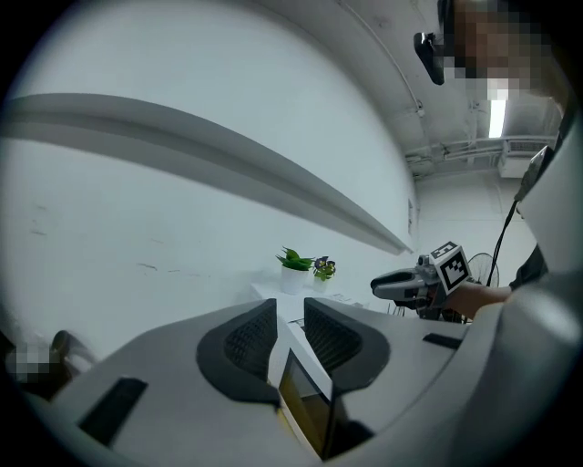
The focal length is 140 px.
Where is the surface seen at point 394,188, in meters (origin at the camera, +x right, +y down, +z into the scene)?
(1.124, -0.496, 1.267)

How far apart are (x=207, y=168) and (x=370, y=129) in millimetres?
1341

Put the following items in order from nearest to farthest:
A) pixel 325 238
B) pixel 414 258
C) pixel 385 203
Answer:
pixel 325 238 < pixel 385 203 < pixel 414 258

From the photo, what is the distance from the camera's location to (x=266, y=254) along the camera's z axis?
1.984ft

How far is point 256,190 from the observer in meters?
0.574

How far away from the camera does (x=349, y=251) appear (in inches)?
38.79

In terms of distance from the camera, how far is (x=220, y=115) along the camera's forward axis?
0.327m

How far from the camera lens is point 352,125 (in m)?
0.784

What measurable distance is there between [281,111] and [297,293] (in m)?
0.727

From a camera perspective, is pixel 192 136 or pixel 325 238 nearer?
pixel 192 136

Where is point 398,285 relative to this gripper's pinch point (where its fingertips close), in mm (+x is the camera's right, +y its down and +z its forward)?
(188, 44, 99)

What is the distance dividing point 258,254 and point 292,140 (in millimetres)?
501

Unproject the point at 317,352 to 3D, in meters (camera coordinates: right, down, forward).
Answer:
(0.020, 0.097, 0.090)

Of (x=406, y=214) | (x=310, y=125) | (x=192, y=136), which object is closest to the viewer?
(x=192, y=136)

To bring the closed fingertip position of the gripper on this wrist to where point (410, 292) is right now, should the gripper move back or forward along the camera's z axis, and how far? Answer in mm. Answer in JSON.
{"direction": "forward", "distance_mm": 82}

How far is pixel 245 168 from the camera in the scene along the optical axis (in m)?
0.541

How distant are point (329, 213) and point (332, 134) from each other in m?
0.465

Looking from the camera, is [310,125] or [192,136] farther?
[310,125]

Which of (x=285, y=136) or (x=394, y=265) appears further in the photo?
(x=394, y=265)

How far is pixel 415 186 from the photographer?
2233 mm

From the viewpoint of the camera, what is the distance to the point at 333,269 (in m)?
0.561

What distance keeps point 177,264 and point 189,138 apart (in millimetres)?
476

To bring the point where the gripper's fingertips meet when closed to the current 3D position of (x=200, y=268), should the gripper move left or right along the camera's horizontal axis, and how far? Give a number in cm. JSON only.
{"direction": "left", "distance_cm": 34.9}

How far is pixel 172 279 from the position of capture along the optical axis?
388 millimetres

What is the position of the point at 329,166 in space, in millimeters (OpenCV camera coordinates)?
(179, -326, 617)

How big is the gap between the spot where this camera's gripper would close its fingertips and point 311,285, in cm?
54.4

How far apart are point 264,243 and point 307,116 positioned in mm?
635
